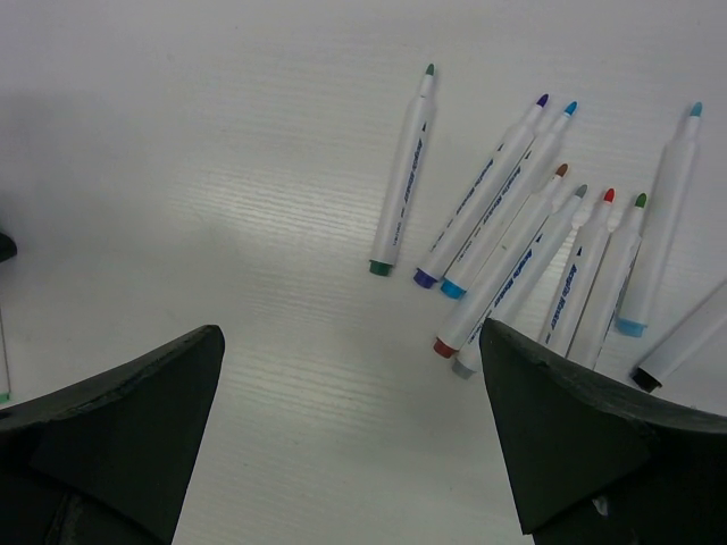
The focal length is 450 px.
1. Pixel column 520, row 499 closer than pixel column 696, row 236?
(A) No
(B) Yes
B
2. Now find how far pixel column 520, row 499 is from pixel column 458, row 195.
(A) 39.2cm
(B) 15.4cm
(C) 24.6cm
B
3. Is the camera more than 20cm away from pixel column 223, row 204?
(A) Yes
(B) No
A
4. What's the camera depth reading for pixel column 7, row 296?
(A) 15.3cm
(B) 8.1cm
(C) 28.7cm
C
